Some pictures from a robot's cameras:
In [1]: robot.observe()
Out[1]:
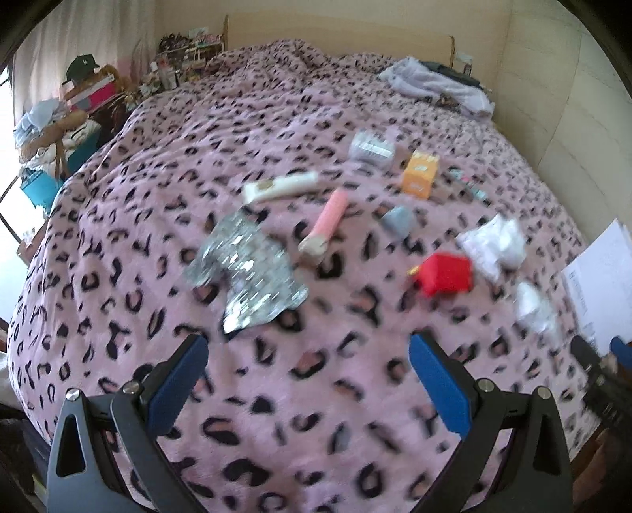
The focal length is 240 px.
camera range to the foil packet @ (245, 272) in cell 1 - 9.2 inches.
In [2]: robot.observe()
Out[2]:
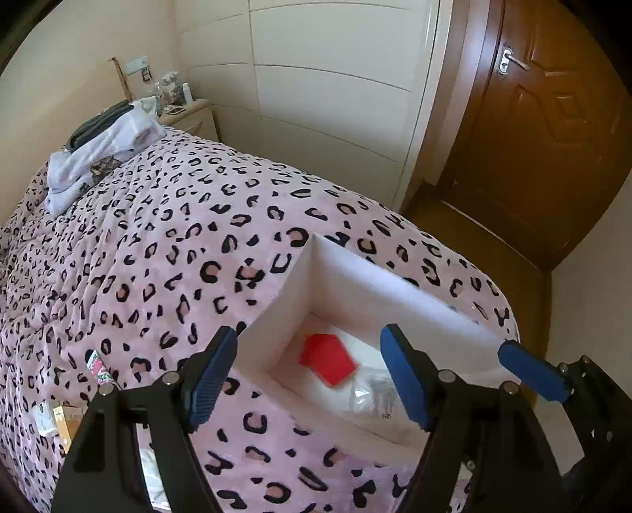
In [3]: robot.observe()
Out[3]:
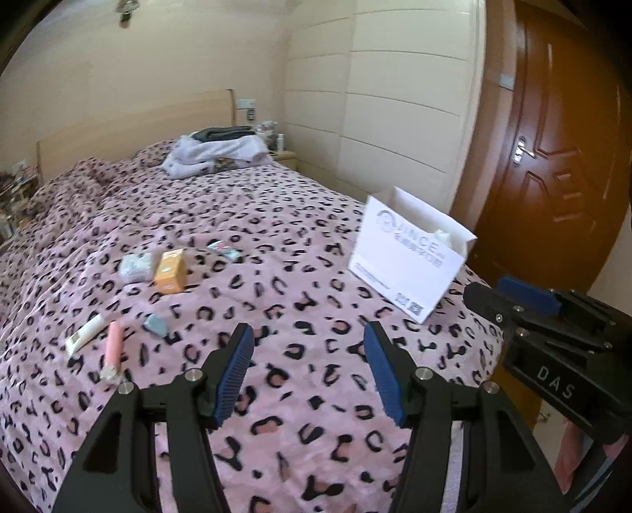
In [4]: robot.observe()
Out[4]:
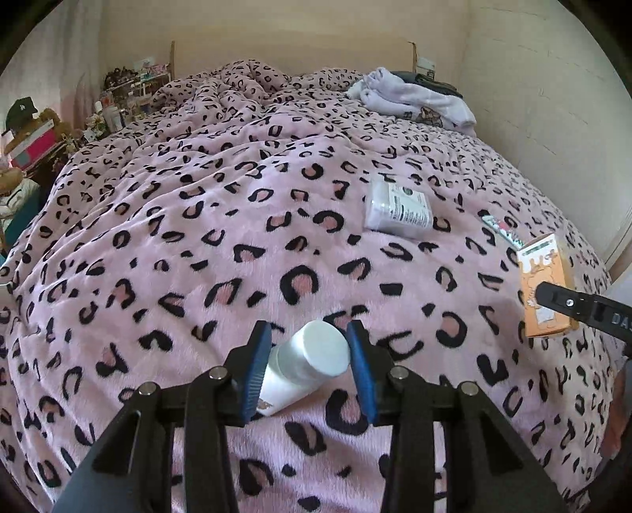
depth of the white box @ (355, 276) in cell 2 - 7.1 inches.
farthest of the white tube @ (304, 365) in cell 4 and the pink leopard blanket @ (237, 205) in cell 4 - The pink leopard blanket.
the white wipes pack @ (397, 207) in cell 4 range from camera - 10.0 inches.
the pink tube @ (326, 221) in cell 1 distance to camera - 11.1 inches.
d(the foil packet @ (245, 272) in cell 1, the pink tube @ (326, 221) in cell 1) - 4.4 inches.
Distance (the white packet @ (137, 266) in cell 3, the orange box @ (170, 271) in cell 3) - 4.1 inches.
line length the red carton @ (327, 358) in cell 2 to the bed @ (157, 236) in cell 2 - 14.4 inches.
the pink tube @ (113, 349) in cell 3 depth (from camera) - 10.8 inches.
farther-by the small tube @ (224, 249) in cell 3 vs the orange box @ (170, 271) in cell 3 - 4.5 inches.
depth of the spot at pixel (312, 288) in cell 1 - 10.3 inches.
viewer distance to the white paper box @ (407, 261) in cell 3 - 15.5 inches.
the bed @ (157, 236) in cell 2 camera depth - 15.3 inches.
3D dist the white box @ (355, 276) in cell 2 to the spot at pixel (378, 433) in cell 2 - 8.5 inches.
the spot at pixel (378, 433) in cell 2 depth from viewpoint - 9.4 inches.
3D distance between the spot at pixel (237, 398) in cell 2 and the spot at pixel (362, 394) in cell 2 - 5.9 inches.
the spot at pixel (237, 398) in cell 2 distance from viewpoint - 9.8 inches.
